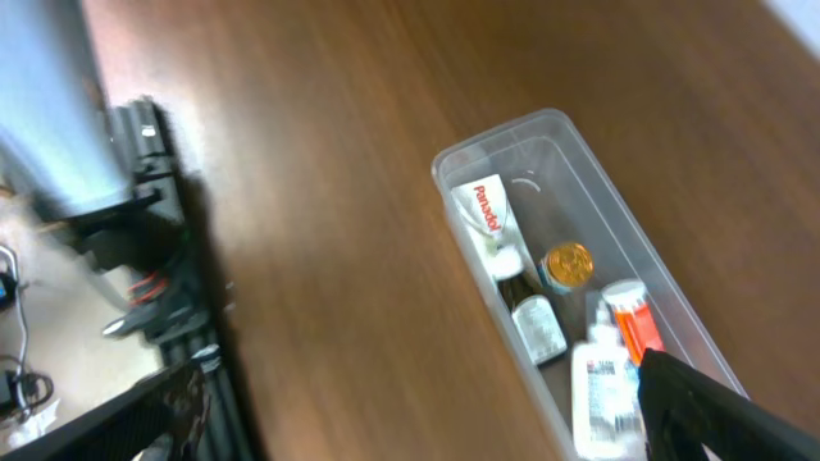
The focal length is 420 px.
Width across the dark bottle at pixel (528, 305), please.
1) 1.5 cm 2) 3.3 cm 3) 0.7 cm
2
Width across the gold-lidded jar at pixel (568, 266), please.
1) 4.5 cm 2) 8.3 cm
1
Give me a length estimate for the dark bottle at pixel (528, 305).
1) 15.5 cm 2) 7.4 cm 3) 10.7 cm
3
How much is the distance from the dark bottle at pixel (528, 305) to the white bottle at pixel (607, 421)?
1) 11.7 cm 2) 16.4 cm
1
